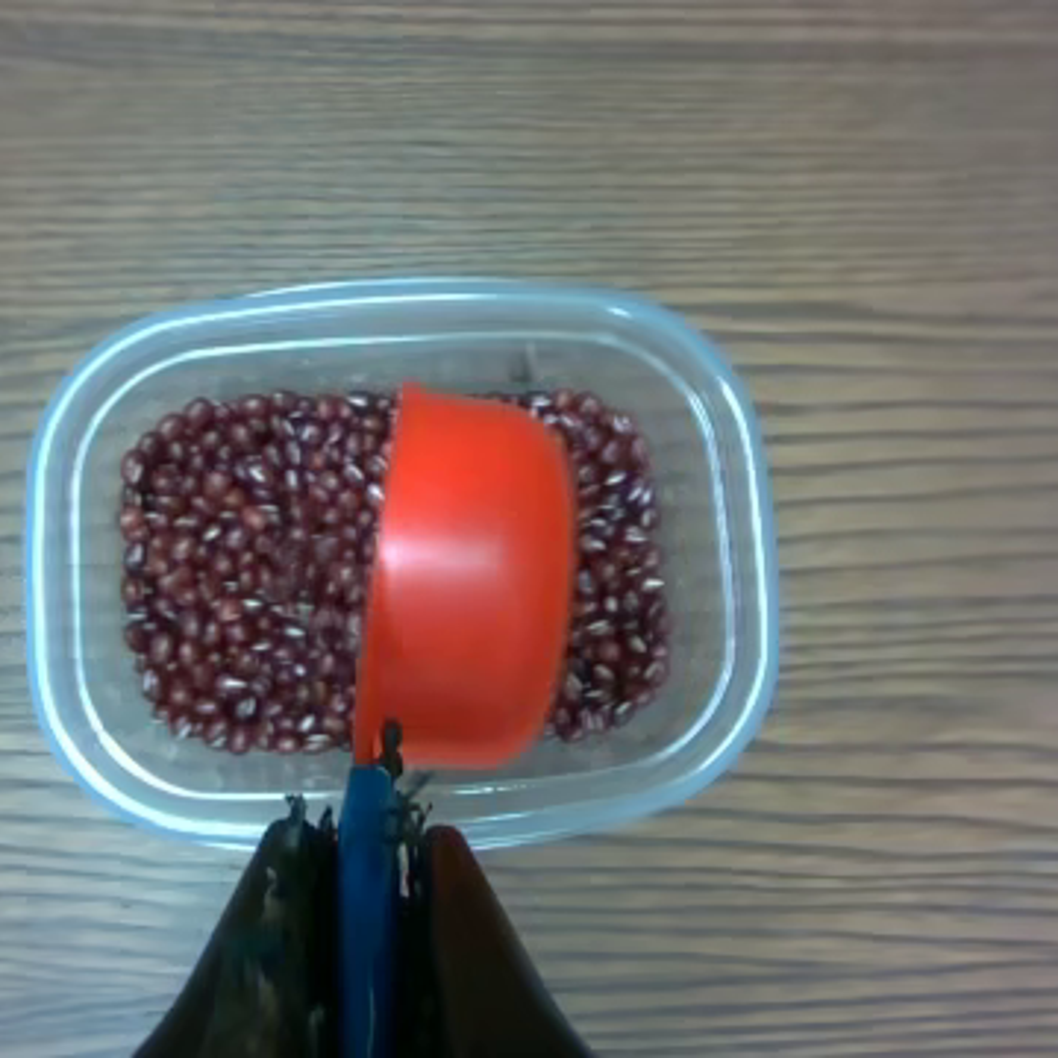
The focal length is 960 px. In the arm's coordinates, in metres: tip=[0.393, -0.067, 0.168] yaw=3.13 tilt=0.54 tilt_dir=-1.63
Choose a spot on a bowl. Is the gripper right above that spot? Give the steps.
Bowl: at (465, 336)
Where the gripper would land: (379, 721)
Gap right in the picture: about 0.018 m
Gap up in the picture: about 0.089 m
Picture right, in the arm's axes = (cos(yaw), sin(yaw)) = (cos(3.13), sin(3.13)) = (-1.000, 0.012)
Picture up, in the arm's axes = (-sin(yaw), cos(yaw)) = (-0.012, -1.000)
Move = gap right * picture right + gap up * picture up = 0.018 * (-1.000, 0.012) + 0.089 * (-0.012, -1.000) = (-0.019, -0.089) m
Goal = tip + move = (0.393, -0.067) + (-0.019, -0.089) = (0.374, -0.156) m
Length of the move = sqrt((-0.019)^2 + (-0.089)^2) = 0.091 m
Lined up (within 0.02 m)? 0.091 >= 0.02, so no
